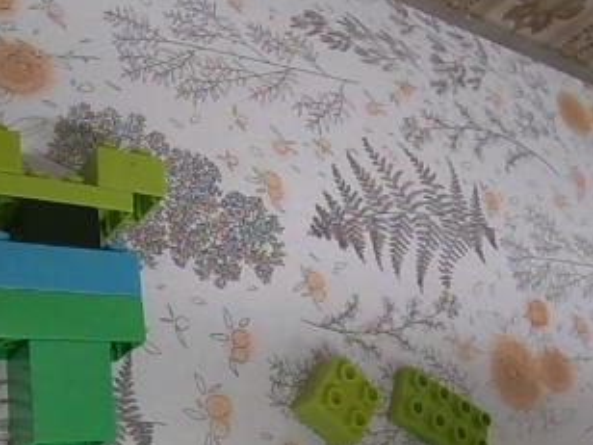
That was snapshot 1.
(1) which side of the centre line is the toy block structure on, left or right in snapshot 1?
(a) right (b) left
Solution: (b)
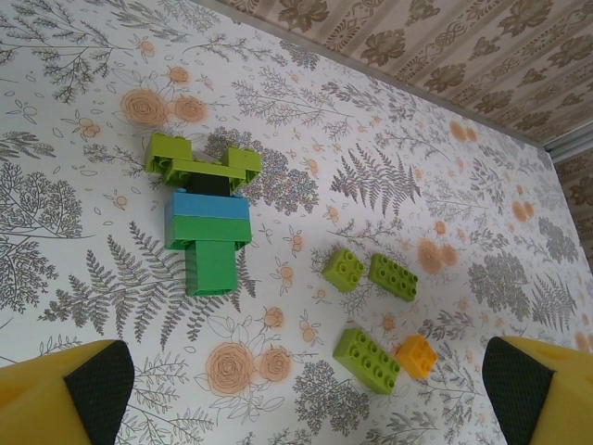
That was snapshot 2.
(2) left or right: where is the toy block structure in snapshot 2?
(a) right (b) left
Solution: (b)
